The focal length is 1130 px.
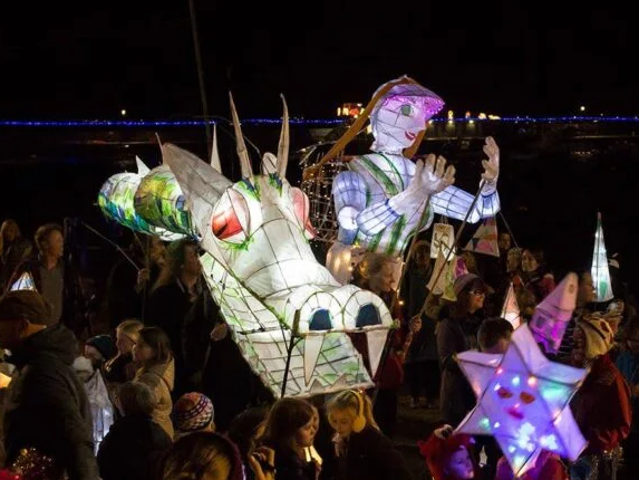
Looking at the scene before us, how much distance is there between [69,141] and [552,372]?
13.6 m

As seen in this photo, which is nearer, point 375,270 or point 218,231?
point 218,231

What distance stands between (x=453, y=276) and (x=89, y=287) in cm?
658

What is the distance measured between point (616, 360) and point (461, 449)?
345cm

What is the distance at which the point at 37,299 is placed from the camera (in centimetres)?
485

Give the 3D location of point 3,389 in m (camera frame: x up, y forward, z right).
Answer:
(-0.77, 5.87, -1.63)

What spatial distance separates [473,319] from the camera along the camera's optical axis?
952 cm

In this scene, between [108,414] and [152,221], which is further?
[152,221]

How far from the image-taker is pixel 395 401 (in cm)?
861

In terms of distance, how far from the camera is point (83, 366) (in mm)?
5687

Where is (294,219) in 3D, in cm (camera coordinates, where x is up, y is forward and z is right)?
(11, 628, -14)

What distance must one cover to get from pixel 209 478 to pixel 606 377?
3.80 m

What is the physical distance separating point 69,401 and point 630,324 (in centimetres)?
418

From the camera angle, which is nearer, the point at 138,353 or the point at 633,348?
the point at 138,353

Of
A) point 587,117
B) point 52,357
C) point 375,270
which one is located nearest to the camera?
point 52,357

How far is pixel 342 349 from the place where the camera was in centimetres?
625

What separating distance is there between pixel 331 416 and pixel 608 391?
1676 millimetres

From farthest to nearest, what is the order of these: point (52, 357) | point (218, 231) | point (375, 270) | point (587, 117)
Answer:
point (587, 117) → point (375, 270) → point (218, 231) → point (52, 357)

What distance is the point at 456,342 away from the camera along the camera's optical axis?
879cm

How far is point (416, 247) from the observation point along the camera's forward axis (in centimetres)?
1090

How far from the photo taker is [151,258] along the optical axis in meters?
9.04

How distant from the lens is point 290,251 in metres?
6.11

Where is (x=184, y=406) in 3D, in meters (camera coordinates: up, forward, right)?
(-0.77, 5.19, -0.62)
